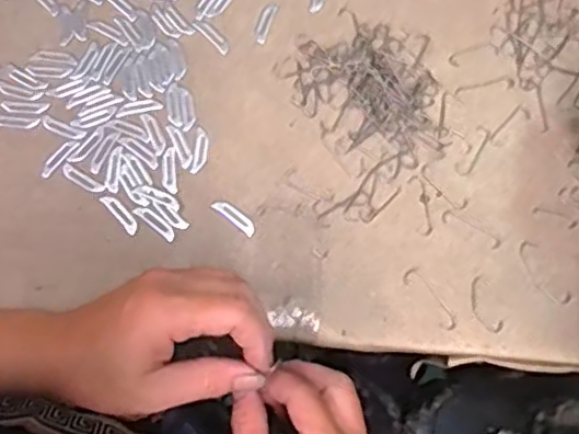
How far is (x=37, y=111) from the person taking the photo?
1.611ft

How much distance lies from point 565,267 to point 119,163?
1.086 ft

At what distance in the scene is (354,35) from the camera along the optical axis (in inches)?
21.26

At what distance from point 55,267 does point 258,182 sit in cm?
15.9

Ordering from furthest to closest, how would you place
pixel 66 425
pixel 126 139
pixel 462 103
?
pixel 462 103
pixel 126 139
pixel 66 425

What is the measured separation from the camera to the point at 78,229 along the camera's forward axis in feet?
1.567

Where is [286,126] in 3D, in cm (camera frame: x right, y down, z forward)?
(-0.3, -6.9, 52.0)

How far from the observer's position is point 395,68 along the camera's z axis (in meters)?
0.542

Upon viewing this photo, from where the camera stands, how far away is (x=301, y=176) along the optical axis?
20.25 inches

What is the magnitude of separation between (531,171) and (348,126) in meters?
0.140

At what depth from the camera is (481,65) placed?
0.557 metres

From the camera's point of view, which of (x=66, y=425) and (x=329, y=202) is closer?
(x=66, y=425)

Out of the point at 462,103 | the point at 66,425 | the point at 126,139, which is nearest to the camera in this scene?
the point at 66,425

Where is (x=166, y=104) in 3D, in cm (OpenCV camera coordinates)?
(-9.3, -8.5, 50.7)

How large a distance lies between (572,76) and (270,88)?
24.0cm

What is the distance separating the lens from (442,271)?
52.0 cm

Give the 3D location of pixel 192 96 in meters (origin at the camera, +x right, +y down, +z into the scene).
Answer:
(-0.074, -0.092, 0.510)

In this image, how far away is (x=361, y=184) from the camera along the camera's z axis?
0.521 meters

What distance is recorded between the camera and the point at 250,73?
0.522 meters

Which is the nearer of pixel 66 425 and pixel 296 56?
pixel 66 425

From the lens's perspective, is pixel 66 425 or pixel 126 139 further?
pixel 126 139

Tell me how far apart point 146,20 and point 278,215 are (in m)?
0.184

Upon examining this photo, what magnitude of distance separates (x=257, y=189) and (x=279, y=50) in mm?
112
